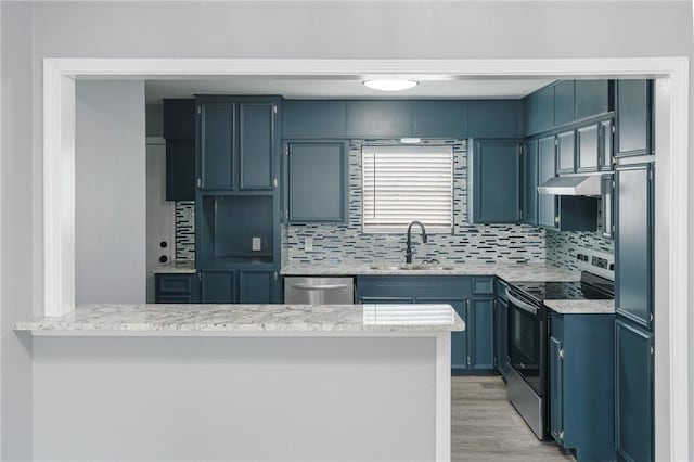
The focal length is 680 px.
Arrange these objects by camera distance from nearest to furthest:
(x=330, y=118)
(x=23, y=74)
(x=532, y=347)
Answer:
(x=23, y=74) → (x=532, y=347) → (x=330, y=118)

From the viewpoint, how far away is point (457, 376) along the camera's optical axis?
583 cm

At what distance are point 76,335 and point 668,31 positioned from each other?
2721 mm

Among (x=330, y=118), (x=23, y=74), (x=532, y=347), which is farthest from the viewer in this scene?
(x=330, y=118)

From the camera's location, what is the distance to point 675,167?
9.18ft

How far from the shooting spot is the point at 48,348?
2863 millimetres

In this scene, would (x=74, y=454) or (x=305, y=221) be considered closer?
(x=74, y=454)

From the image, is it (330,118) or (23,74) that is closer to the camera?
(23,74)

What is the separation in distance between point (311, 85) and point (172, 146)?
59.9 inches

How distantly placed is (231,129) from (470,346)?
270 cm

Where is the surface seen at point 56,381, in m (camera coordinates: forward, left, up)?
(2.87, 1.22, -0.63)

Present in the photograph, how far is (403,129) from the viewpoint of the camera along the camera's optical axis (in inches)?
233

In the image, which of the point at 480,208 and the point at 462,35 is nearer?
the point at 462,35

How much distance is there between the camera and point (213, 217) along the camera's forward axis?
19.9 feet

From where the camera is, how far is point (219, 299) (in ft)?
18.4

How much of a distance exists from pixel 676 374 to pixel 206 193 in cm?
394

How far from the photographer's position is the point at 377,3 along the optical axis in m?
2.78

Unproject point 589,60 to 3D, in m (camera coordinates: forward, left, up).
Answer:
(2.75, -0.98, 0.69)

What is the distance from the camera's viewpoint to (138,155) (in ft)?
12.9

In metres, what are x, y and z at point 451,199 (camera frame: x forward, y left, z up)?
(6.30, -0.97, 0.30)

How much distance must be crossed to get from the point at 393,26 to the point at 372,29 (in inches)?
3.3

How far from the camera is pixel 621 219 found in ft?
11.9

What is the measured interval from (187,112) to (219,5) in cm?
325
